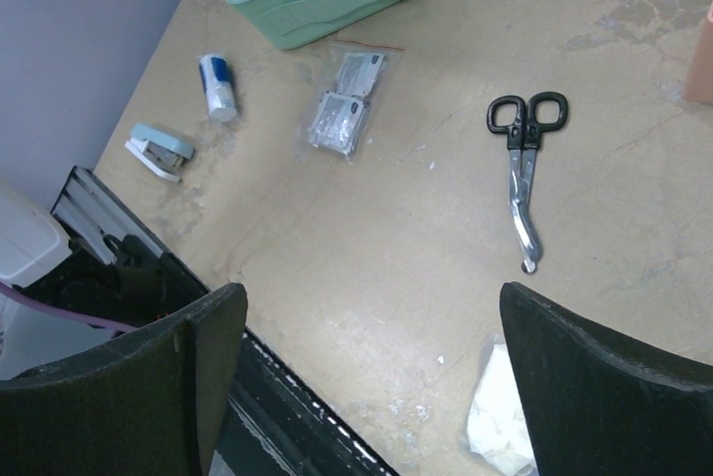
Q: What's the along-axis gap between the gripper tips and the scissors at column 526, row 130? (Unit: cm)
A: 20.6 centimetres
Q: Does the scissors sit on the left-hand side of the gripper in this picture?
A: No
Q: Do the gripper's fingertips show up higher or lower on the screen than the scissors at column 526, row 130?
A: Lower
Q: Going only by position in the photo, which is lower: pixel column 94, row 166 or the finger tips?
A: The finger tips
